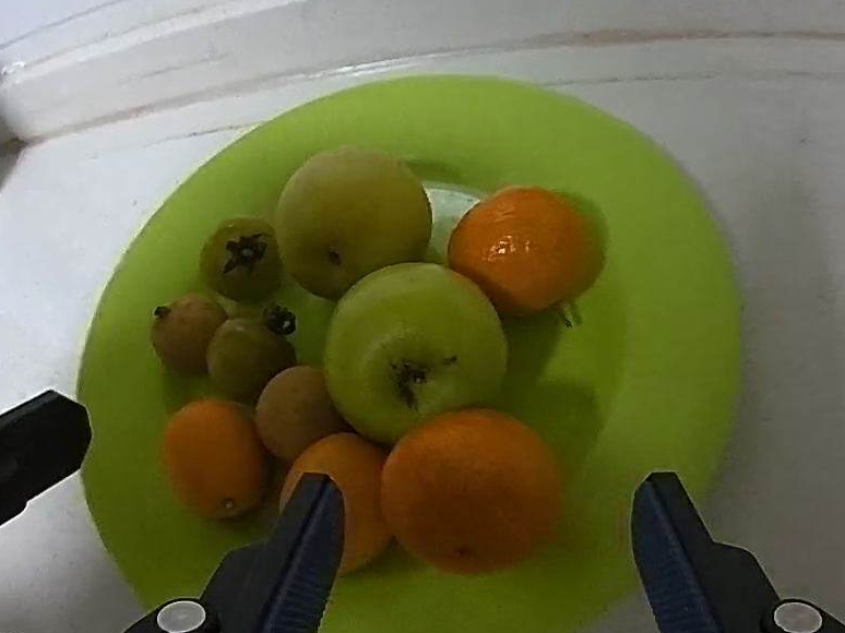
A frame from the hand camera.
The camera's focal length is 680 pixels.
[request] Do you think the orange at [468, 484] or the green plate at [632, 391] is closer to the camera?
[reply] The orange is closest.
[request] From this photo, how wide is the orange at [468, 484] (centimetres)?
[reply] About 4.1 centimetres, judging by the image.
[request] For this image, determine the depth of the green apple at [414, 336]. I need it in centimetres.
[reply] About 16.3 centimetres from the camera.
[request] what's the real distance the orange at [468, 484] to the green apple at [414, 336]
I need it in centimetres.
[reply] Around 4.0 centimetres, point to point.
